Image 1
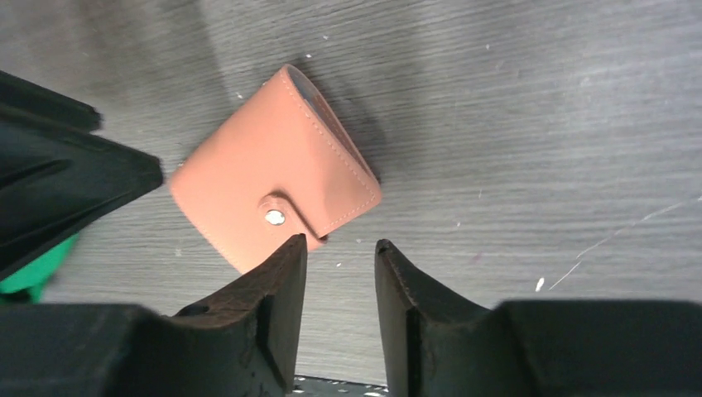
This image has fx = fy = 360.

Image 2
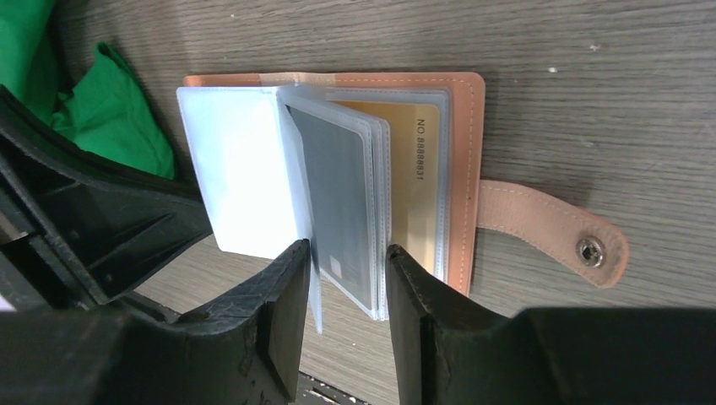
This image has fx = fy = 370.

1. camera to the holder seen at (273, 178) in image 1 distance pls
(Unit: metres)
approx. 0.17 meters
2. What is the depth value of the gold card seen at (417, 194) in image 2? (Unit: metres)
approx. 0.15 meters
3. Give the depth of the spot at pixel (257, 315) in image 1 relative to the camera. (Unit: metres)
approx. 0.07 meters
